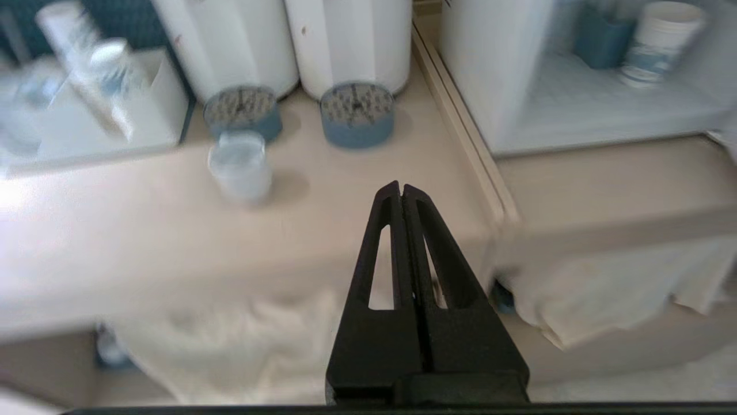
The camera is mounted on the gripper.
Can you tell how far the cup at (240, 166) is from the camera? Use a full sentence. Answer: The camera sees the cup at (240, 166) at a depth of 18.8 in.
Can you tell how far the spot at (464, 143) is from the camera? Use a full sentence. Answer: The camera sees the spot at (464, 143) at a depth of 21.5 in.
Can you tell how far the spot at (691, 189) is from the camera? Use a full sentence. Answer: The camera sees the spot at (691, 189) at a depth of 20.1 in.
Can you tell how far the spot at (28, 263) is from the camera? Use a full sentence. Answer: The camera sees the spot at (28, 263) at a depth of 18.7 in.
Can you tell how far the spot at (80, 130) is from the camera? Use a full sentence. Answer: The camera sees the spot at (80, 130) at a depth of 22.2 in.
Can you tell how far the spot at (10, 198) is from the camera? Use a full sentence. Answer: The camera sees the spot at (10, 198) at a depth of 21.9 in.
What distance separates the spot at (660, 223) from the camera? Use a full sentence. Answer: The distance between the lens and the spot at (660, 223) is 20.0 in.
